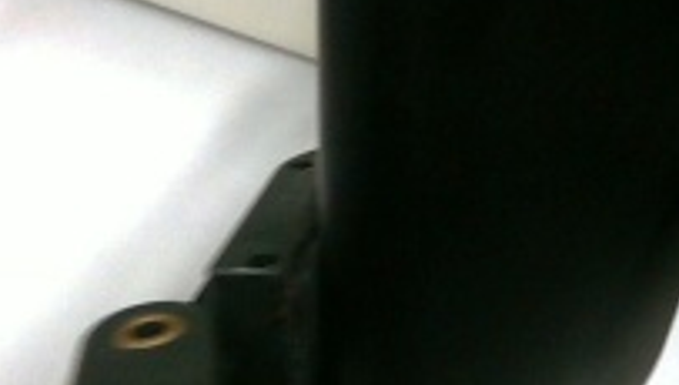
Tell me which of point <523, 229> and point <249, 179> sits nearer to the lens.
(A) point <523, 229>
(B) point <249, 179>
A
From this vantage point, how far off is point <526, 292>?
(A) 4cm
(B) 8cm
B
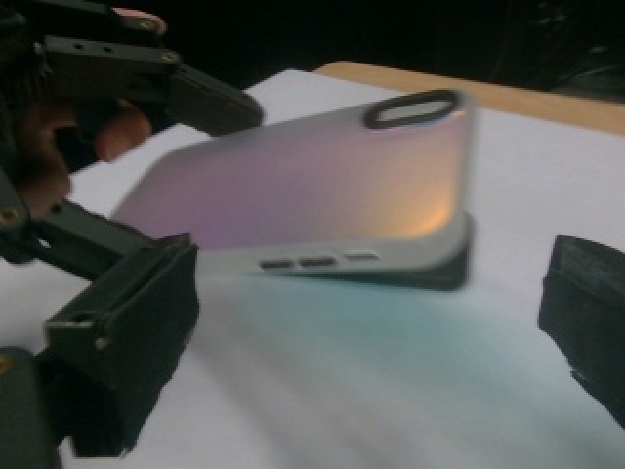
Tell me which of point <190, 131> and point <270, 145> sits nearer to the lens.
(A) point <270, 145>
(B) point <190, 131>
A
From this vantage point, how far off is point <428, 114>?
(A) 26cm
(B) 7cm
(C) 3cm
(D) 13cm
D
